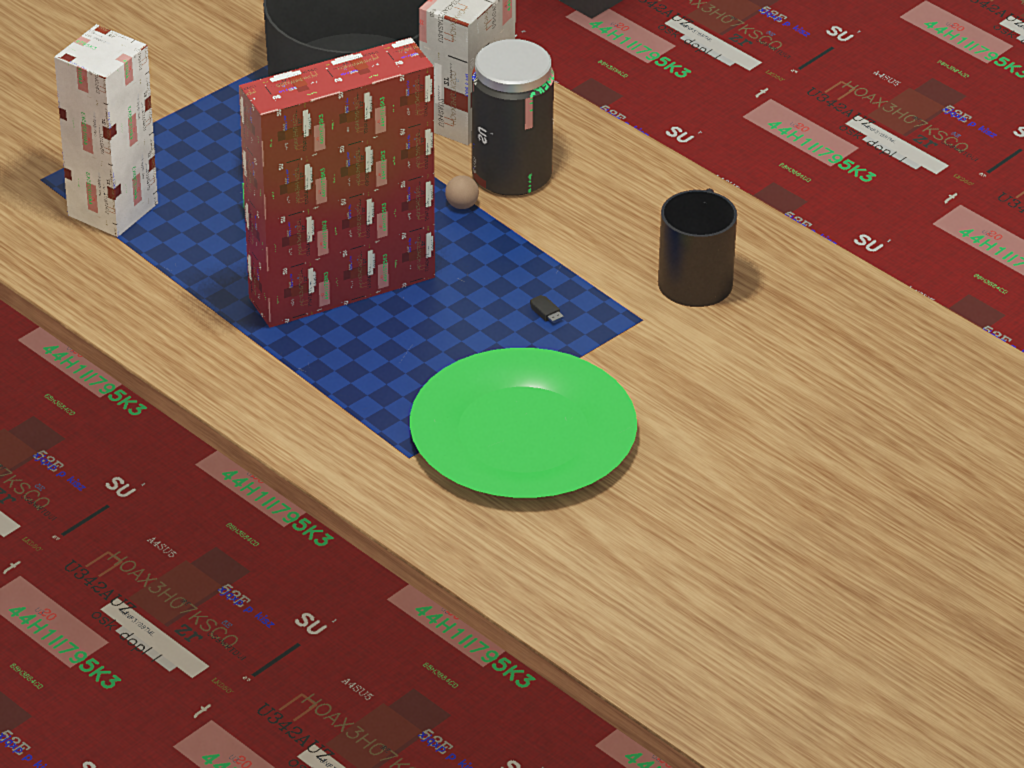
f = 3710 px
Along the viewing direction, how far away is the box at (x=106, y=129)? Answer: Estimated at 388 centimeters.
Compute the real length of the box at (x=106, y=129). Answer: 23 centimeters.
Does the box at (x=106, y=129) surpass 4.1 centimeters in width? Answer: Yes
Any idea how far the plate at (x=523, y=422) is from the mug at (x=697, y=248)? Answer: My estimate is 27 centimeters.
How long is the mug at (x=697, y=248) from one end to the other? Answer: Looks like 12 centimeters.
